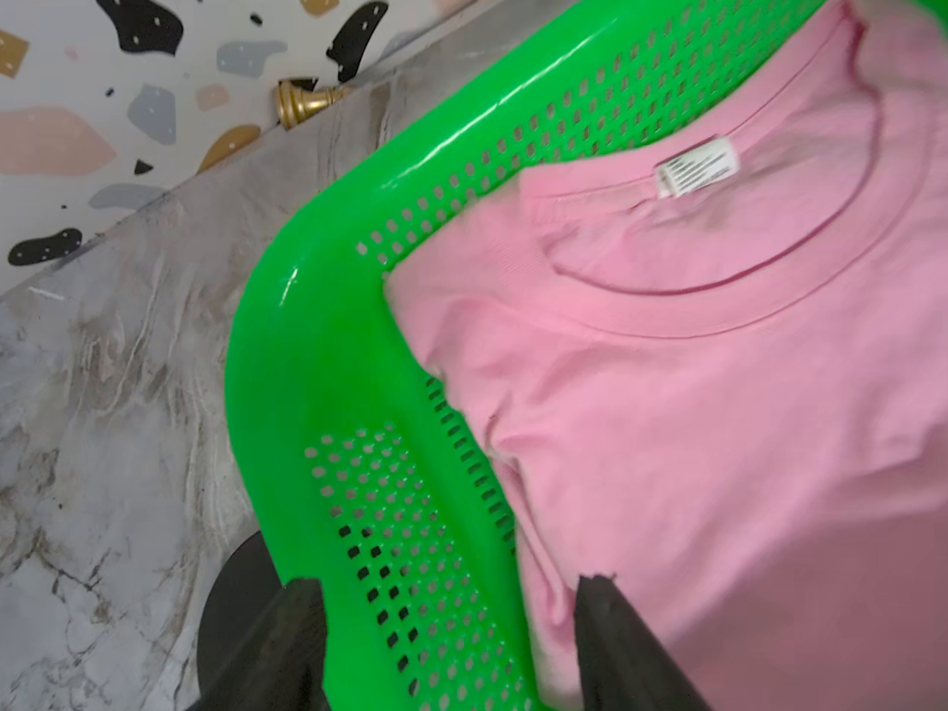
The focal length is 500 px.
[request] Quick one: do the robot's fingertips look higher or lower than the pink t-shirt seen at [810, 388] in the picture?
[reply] lower
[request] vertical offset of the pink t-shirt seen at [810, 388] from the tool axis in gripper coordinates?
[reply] down: 0.9 inches
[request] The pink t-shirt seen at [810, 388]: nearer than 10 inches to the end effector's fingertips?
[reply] yes
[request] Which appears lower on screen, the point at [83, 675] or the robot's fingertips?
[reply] the point at [83, 675]
